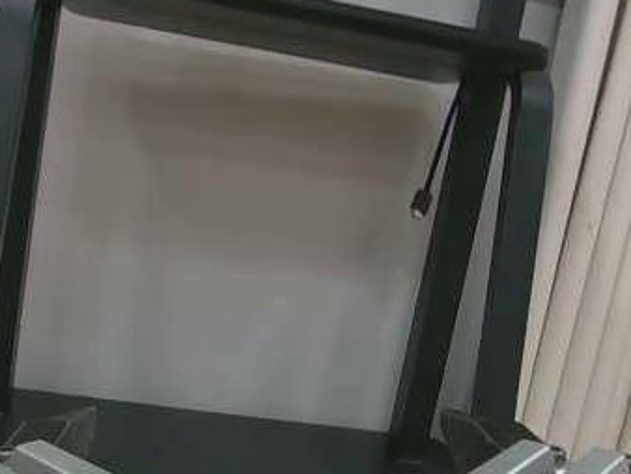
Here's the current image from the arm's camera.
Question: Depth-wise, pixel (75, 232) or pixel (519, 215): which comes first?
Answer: Pixel (519, 215).

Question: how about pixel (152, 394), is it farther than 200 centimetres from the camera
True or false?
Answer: False.

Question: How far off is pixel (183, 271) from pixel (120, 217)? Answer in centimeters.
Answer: Approx. 11.2 centimetres.

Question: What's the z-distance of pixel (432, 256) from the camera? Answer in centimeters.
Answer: Approx. 92.5 centimetres.

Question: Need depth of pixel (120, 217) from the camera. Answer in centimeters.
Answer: Approx. 95.0 centimetres.

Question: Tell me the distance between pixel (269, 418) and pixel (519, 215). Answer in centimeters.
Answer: Approx. 44.6 centimetres.

